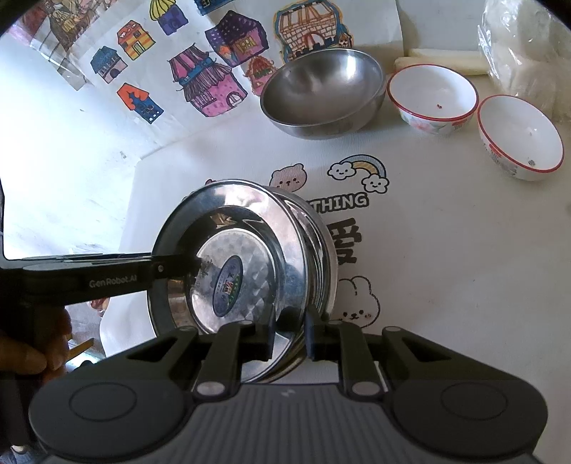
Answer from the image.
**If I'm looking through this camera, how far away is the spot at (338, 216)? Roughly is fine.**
Somewhere near 22 cm.

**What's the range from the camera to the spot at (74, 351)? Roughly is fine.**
That's 111 cm.

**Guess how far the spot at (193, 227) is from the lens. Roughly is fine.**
Approximately 20 cm.

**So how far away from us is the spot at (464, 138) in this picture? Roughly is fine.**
About 19 cm.

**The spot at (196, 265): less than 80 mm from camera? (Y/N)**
N

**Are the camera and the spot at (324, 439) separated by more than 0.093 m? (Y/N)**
N

